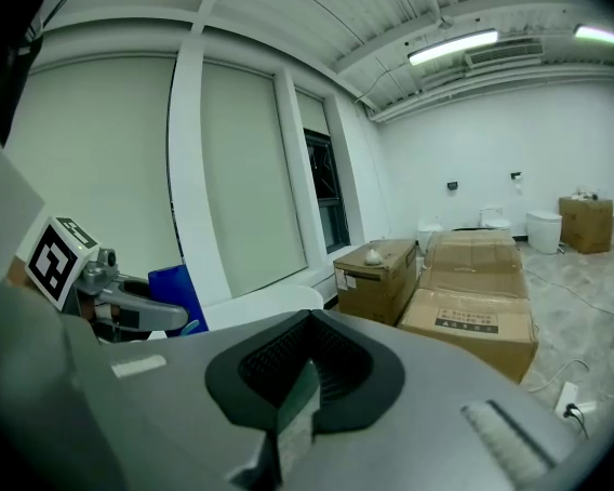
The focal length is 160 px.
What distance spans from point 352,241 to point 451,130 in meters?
2.40

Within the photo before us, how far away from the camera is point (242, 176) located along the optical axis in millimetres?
1164

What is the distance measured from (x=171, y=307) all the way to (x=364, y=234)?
2.01 metres

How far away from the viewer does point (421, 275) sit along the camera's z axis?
0.78m

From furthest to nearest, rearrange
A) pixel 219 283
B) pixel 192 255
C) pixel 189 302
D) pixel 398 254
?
pixel 398 254, pixel 219 283, pixel 192 255, pixel 189 302

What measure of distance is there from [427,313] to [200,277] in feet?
3.81

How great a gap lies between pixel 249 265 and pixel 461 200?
9.952 ft

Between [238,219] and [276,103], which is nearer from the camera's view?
[238,219]

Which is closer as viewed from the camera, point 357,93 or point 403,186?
point 357,93

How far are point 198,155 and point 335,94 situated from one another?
6.509ft

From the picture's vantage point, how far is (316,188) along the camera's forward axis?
2.00 meters

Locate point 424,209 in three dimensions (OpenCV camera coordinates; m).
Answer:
(1.978, -0.590, 2.350)

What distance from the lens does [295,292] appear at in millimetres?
995

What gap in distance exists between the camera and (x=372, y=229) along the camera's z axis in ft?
6.83

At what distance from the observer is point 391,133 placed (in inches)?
91.46

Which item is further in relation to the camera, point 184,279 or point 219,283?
point 219,283

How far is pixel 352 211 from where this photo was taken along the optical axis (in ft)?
6.49

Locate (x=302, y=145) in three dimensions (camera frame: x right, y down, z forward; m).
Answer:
(-0.049, -0.888, 1.305)

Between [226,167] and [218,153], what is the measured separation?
12.3 cm

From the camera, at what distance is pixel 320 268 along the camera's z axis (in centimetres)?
148.8

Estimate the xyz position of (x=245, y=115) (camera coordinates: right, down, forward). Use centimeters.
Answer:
(-53.8, -111.0, 112.2)

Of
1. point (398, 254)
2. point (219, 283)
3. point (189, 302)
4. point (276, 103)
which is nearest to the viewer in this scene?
point (189, 302)

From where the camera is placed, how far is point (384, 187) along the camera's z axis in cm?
237.9
